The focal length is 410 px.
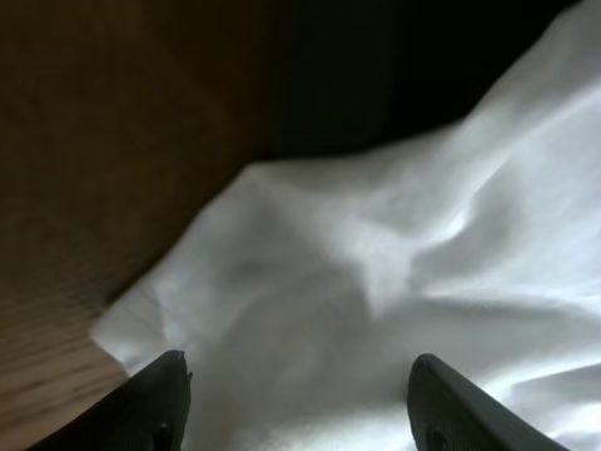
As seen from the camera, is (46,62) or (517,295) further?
(517,295)

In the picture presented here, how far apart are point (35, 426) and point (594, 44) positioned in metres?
0.186

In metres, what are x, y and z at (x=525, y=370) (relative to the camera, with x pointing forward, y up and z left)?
(0.133, -0.047, -0.074)

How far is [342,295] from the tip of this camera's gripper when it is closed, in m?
0.029

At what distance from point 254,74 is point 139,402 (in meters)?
0.071

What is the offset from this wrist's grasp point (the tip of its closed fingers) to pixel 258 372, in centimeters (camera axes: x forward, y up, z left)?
(2.9, -1.0, 1.2)

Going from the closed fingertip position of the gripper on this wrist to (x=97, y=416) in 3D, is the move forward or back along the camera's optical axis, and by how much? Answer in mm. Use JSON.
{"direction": "back", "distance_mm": 32}

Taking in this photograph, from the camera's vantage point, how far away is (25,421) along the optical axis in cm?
12.2

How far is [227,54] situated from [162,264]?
0.182ft

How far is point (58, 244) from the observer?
0.340 ft

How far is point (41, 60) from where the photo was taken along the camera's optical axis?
8.9 centimetres

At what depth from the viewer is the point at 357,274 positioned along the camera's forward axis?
114 mm

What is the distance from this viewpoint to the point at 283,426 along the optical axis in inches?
5.10

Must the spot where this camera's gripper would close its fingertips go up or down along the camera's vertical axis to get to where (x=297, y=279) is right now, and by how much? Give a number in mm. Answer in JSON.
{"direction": "up", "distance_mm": 19}

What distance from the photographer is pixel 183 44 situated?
9.0 cm

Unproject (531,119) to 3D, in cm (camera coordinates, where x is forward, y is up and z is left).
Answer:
(10.0, 2.6, -5.7)

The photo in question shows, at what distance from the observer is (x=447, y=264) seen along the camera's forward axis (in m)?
0.116

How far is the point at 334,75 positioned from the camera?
9.5 cm

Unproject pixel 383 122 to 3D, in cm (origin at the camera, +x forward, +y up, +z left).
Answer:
(10.0, 2.5, -2.0)

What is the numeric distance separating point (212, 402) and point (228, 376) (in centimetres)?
1.2

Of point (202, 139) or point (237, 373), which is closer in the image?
point (202, 139)

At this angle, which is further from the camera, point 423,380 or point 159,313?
point 159,313

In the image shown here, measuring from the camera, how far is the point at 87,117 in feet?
0.306

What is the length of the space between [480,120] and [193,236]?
0.077 meters
